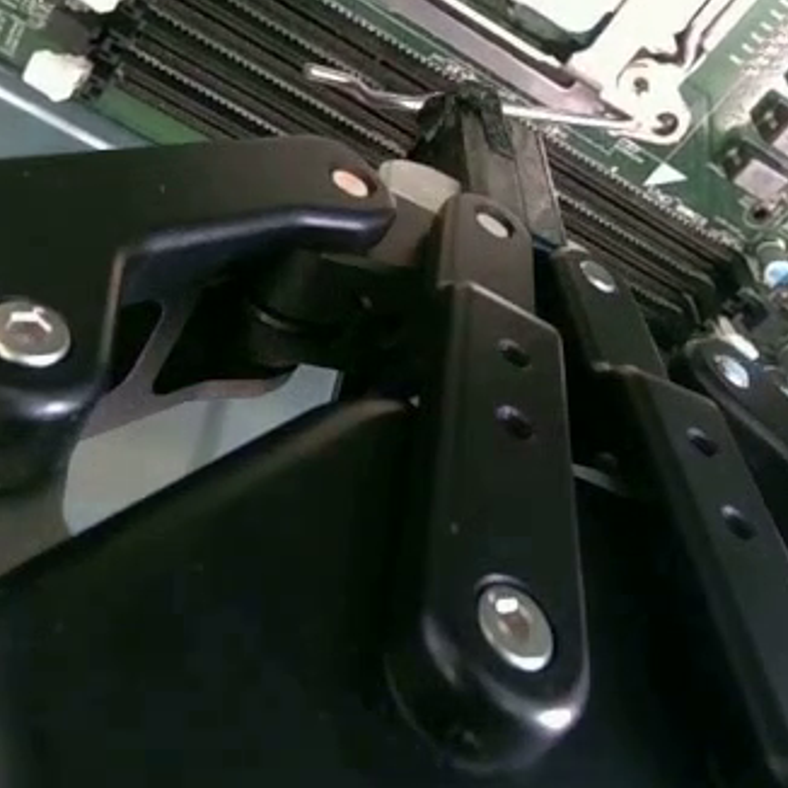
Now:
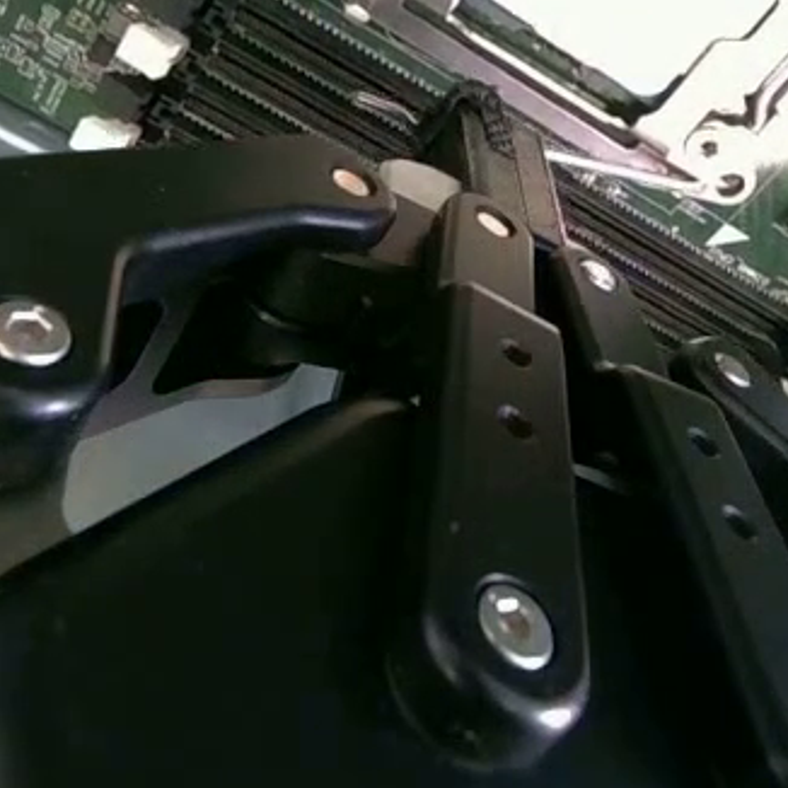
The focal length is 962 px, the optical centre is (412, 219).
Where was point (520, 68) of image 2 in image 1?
[457, 7]
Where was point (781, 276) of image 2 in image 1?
[718, 216]
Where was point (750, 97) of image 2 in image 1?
[679, 36]
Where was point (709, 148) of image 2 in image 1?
[641, 85]
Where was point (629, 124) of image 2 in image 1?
[562, 61]
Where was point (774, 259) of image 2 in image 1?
[710, 199]
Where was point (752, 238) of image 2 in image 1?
[689, 177]
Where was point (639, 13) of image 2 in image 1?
out of view
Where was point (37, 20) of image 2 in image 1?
out of view
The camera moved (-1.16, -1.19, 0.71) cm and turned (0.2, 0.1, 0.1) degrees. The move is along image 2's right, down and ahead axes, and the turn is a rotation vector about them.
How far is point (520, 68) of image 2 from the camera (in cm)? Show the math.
Same point in image 1: (457, 7)
Lens distortion: small
Without the rotation = (457, 7) rotated by (-0.2, -0.1, -0.1) degrees = (455, 10)
Shift in x = 455 − 520 = -65 px
Pixels from centre = 455 − 412 = 43 px
Depth = (focal length × move right − pixels from centre × move ahead) ÷ shift = (962 × (-1.16) − 43 × 0.71) ÷ (-65) = (-1115.92 − 30.53) ÷ (-65) = -1146.45 ÷ (-65) = 17.6 cm
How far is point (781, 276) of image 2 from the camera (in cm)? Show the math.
Same point in image 1: (718, 216)
Lens distortion: small
Without the rotation = (718, 216) rotated by (-0.2, -0.1, -0.1) degrees = (716, 219)
Shift in x = 716 − 781 = -65 px
Pixels from centre = 716 − 412 = 304 px
Depth = (focal length × move right − pixels from centre × move ahead) ÷ shift = (962 × (-1.16) − 304 × 0.71) ÷ (-65) = (-1115.92 − 215.84) ÷ (-65) = -1331.76 ÷ (-65) = 20.5 cm
